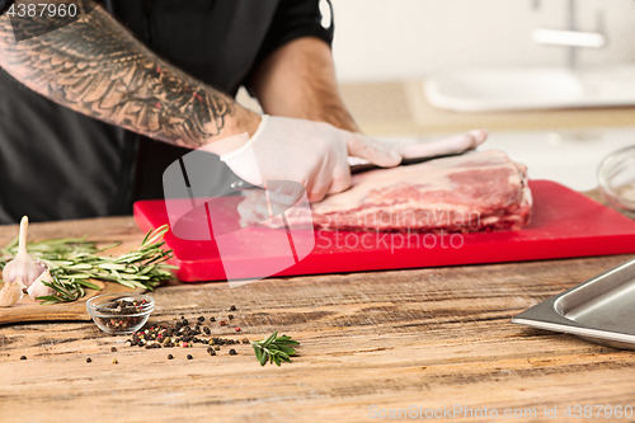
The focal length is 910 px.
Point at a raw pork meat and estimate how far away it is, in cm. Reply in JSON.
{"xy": [419, 198], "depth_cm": 92.7}
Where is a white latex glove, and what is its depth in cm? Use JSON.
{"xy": [304, 156], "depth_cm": 93.0}
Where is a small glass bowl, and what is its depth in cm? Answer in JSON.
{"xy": [120, 311], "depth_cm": 70.0}
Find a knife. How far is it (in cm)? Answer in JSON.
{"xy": [357, 168], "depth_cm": 100.4}
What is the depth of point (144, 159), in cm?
106.6
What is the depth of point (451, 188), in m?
0.933
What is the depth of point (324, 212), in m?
0.937
